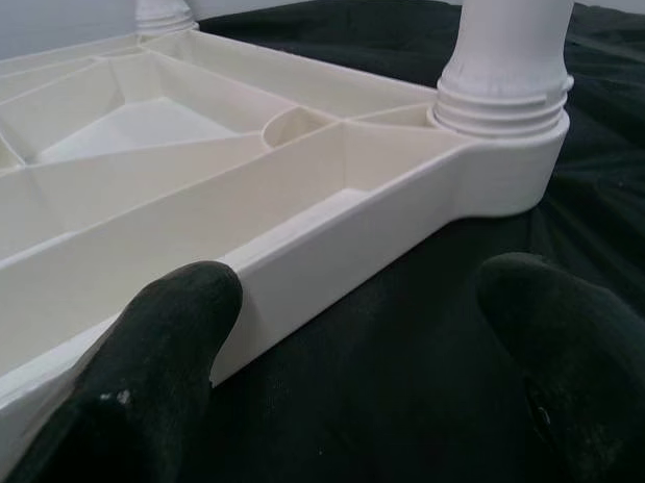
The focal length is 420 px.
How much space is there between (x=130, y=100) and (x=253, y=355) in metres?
0.283

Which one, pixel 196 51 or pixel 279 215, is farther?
pixel 196 51

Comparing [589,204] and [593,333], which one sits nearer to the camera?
[593,333]

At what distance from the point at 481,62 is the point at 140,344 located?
14.9cm

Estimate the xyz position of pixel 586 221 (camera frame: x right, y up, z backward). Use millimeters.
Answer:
(120, 9, -190)

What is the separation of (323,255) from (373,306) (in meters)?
0.032

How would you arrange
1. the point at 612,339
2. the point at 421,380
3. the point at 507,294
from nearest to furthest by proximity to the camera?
the point at 612,339 < the point at 507,294 < the point at 421,380

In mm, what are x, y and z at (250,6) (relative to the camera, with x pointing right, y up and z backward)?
(-72, 235, -418)

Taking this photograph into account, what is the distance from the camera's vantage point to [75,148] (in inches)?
10.25

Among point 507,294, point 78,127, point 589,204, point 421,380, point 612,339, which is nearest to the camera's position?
point 612,339

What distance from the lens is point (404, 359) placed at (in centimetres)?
12.8

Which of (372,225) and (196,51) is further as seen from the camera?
(196,51)

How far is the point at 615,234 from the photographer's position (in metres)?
0.183

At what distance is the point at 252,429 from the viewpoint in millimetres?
115

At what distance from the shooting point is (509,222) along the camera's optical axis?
183 millimetres

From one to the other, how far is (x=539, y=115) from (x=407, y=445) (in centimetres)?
12.6

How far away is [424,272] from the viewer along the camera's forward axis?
156mm

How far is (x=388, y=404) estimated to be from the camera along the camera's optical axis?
0.118m

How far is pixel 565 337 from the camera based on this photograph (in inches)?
2.79

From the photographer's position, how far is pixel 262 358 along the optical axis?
13.0 centimetres

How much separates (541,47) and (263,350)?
0.141m

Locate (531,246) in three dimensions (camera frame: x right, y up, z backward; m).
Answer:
(0.085, -0.002, -0.171)
